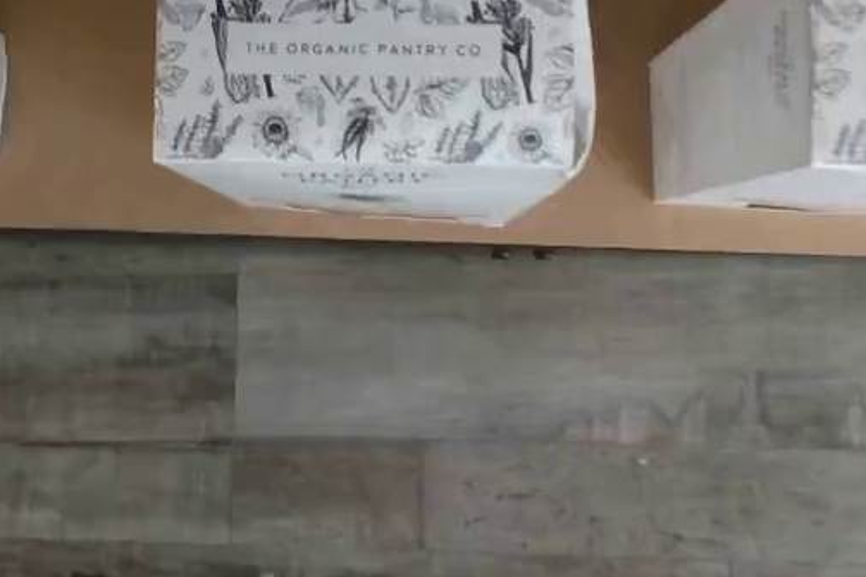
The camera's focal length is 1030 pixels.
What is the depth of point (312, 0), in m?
0.290
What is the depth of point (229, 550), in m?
0.528
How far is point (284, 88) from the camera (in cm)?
29.0
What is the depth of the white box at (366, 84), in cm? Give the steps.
Physical size ≈ 12.3 cm
Edges: (155, 73), (595, 97)
Size in pixels = √((595 − 155)² + (97 − 73)²) = 441 px
Depth = focal length × physical size ÷ size in pixels = 1030 × 12.3 ÷ 441 = 28.7 cm
